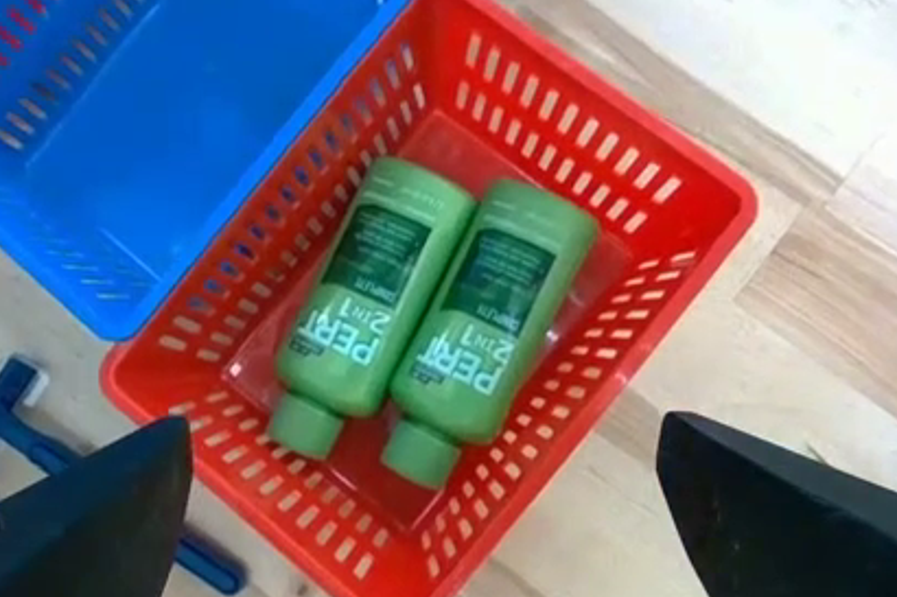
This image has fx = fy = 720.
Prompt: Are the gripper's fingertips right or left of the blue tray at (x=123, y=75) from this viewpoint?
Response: Right

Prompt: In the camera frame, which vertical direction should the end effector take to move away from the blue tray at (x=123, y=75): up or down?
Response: Down

